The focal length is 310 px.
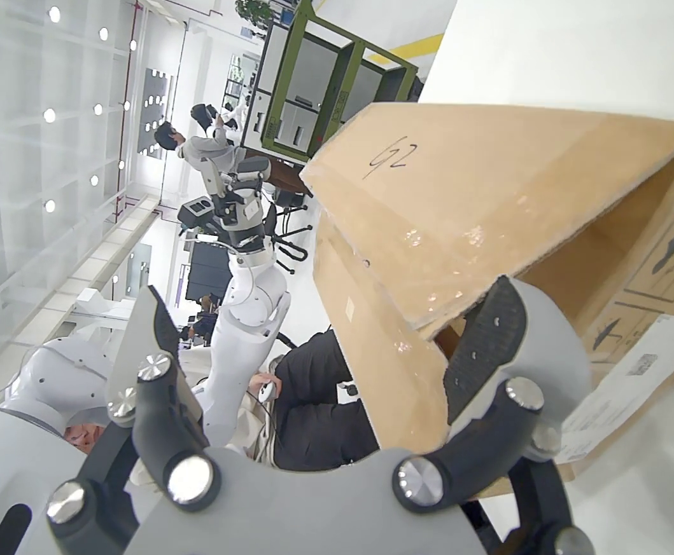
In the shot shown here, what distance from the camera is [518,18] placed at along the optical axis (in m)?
0.372

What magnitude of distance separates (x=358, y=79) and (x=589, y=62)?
172.6 cm

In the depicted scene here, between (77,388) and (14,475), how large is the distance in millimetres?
171

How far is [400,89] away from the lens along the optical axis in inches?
60.32

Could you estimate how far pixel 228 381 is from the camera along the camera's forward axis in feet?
1.901

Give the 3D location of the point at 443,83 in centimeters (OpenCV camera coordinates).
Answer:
(17.7, -32.6, 50.1)

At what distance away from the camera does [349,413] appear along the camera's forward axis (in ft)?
2.738

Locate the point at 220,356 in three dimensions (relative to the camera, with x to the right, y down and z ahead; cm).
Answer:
(-22.5, 15.0, 56.8)

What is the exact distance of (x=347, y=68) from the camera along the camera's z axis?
1.437 meters

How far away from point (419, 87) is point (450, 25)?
4.149 feet

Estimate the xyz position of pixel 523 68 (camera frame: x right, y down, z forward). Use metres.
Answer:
(0.229, -0.256, 0.362)

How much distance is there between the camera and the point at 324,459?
81.1cm

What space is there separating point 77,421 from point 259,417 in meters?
0.587

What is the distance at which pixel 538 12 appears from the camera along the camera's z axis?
0.344m

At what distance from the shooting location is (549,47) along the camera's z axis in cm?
33.0

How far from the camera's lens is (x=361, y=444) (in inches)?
31.30

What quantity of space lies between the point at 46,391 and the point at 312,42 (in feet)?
6.097

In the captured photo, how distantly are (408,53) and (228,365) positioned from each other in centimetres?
204.1
